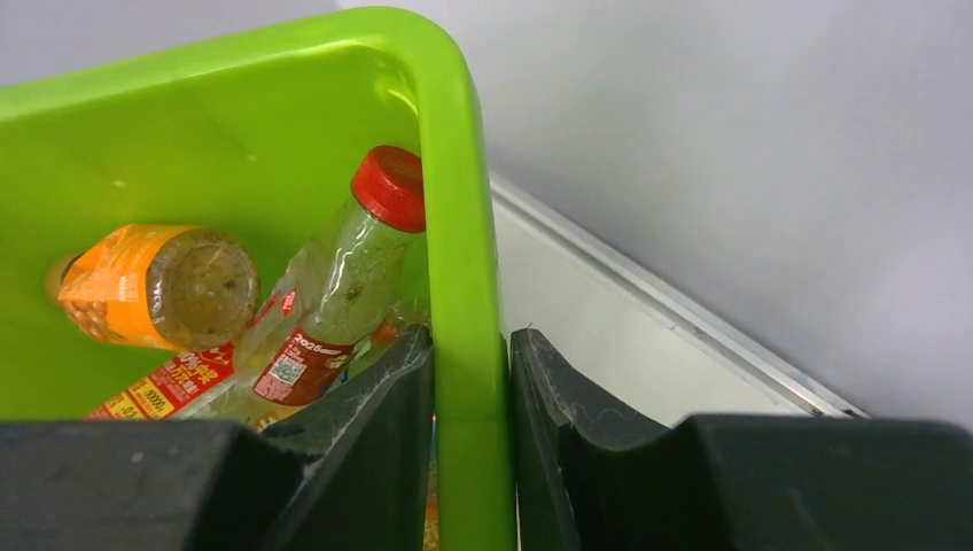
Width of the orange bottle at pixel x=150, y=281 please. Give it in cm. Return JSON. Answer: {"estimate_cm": 5.8}
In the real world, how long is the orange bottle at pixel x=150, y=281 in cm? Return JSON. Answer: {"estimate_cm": 10.9}
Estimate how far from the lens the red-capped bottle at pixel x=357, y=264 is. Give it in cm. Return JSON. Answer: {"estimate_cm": 19.5}
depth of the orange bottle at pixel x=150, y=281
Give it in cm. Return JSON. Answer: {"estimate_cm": 21.5}
